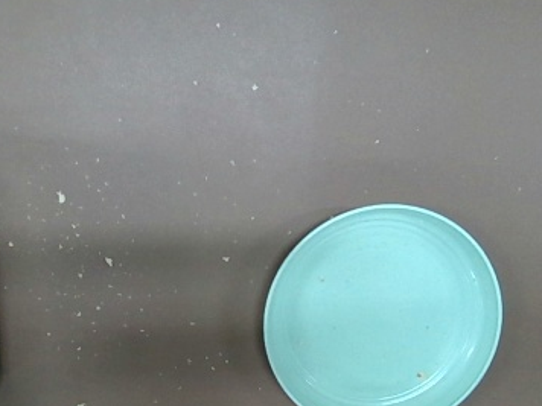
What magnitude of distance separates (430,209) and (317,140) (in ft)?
0.368

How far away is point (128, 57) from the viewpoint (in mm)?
470

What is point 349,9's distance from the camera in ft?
1.603

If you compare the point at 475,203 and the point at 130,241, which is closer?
the point at 130,241

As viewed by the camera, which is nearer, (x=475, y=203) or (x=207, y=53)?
(x=207, y=53)

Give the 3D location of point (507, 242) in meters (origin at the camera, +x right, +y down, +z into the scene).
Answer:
(0.200, 0.035, 0.524)

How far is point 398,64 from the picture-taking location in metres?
0.498

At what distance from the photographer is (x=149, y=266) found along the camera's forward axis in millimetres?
487

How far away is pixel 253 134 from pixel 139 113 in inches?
3.70

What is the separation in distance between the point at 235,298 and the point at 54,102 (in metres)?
0.220

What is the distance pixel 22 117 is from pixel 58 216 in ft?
0.278

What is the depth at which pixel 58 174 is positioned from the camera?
47.1cm

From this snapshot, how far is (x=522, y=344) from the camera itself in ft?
1.756

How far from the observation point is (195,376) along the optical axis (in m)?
0.501

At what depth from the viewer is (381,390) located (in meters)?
0.517

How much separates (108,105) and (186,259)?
0.141m

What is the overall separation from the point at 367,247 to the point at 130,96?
231mm

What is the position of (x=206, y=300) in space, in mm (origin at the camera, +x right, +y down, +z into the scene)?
(-56, 83, 496)

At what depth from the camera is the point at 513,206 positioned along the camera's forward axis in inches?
20.53

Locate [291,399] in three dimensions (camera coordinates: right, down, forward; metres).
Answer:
(0.017, 0.165, 0.489)

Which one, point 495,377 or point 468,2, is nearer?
point 468,2
